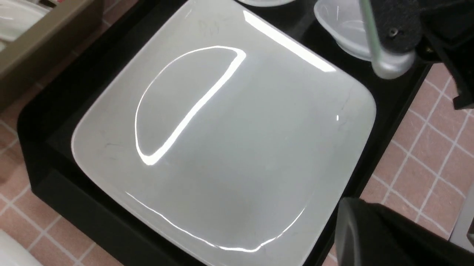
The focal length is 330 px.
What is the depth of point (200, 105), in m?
0.336
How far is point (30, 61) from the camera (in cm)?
26.1
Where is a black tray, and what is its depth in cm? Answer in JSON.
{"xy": [63, 187], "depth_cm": 27.7}
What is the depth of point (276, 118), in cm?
34.5
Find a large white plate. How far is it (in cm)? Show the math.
Pixel: (221, 133)
Endpoints: (163, 235), (291, 38)
Apparent span = √((291 − 163)² + (235 − 38)²) = 235 px
Real span ≈ 24.2 cm
Depth = focal length × real span ÷ apparent span = 330 × 24.2 ÷ 235 = 34.0 cm
